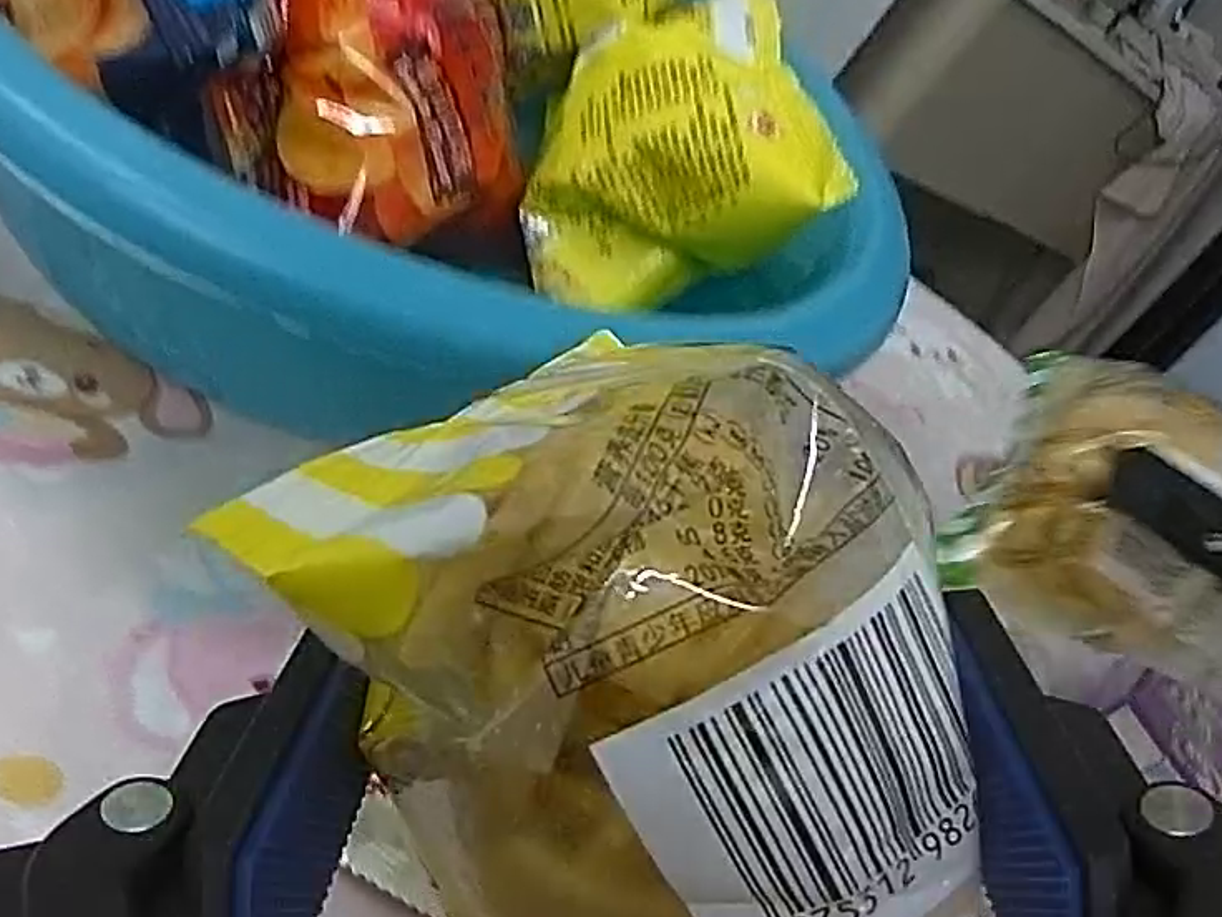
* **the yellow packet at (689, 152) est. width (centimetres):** 9.8
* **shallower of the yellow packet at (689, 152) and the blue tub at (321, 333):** blue tub
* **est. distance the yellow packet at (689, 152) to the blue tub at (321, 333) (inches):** 6.1
